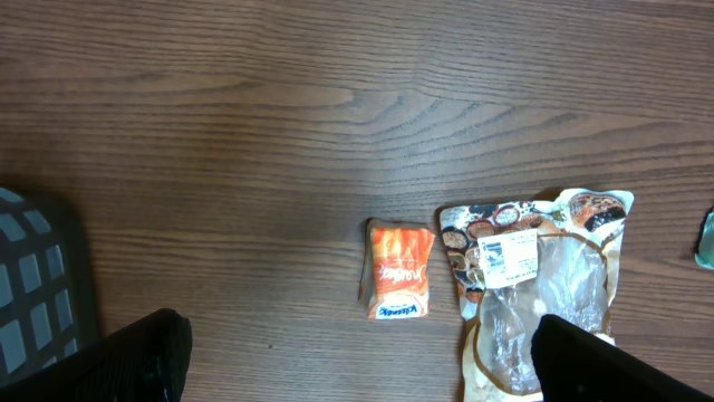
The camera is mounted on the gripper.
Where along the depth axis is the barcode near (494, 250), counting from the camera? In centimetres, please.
28.5cm
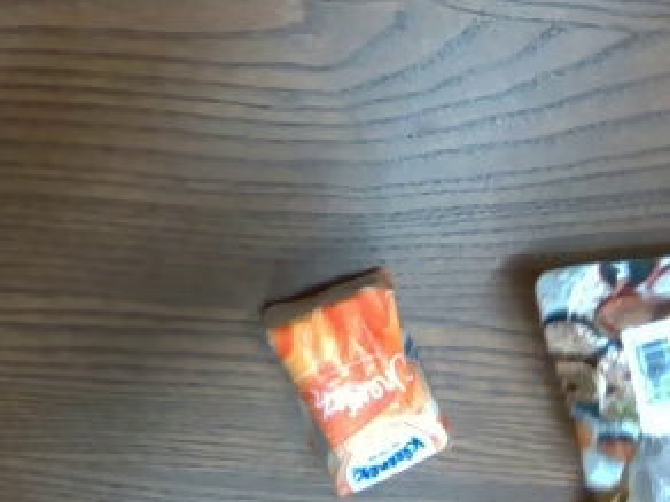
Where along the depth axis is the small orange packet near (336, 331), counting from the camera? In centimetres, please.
27.5cm
